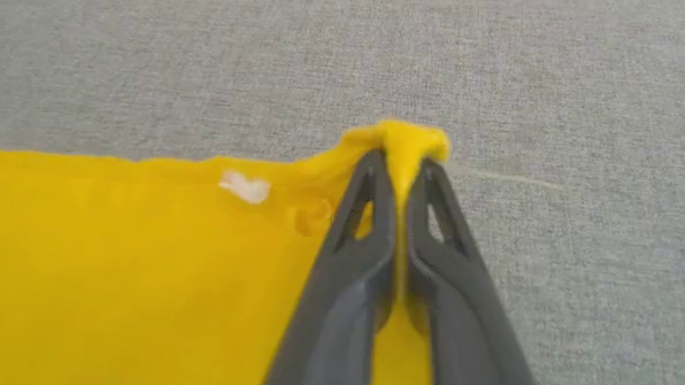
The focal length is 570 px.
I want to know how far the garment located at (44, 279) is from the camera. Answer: 6.4 inches
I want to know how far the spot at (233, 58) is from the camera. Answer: 8.1 inches
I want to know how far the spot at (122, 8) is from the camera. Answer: 8.9 inches
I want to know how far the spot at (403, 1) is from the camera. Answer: 8.5 inches
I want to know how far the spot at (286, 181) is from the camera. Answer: 6.7 inches
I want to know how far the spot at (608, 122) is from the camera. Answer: 7.0 inches
